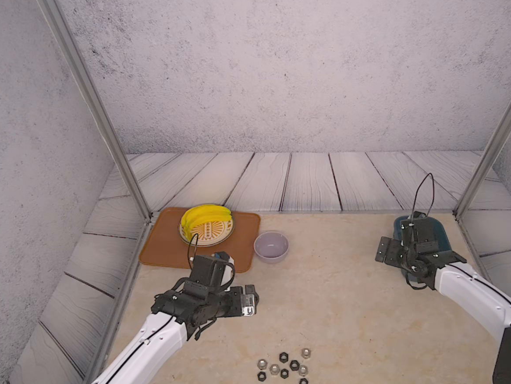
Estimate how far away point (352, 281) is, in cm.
104.7
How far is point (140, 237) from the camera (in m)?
1.225
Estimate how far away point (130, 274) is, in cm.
111.4
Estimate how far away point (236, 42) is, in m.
0.838
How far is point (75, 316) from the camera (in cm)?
85.9
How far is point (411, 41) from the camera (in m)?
0.838
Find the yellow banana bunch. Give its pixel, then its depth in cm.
(192, 216), 115.1 cm
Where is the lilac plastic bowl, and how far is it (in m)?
(270, 247), 1.090 m
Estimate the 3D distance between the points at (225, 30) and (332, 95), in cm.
32.4
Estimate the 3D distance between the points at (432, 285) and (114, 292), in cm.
93.3
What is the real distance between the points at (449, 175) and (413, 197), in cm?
13.7
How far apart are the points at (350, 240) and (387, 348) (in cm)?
38.1
